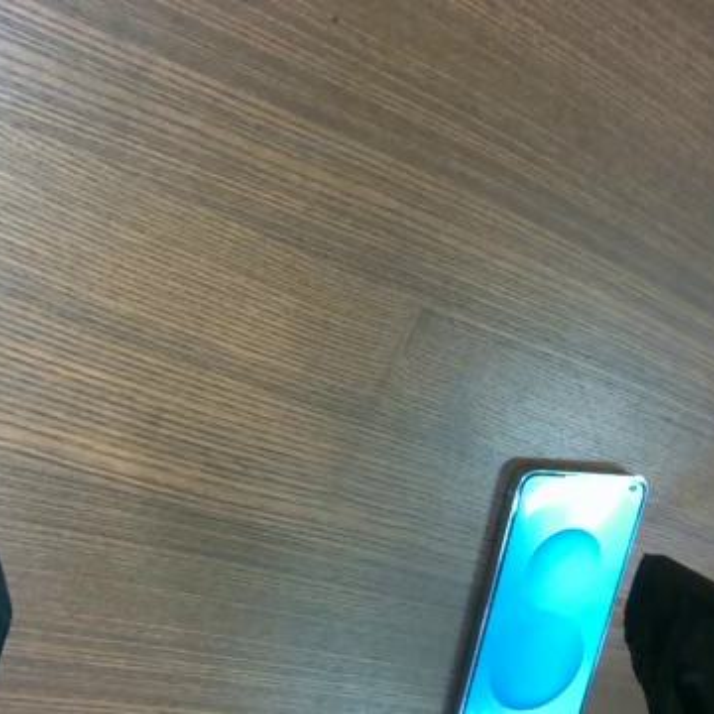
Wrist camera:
Does the phone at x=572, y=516 sit on the left-hand side of the gripper in this picture?
No
How much does the wrist need to advance for the fingertips to be even with the phone in inches? Just the number.
6.1
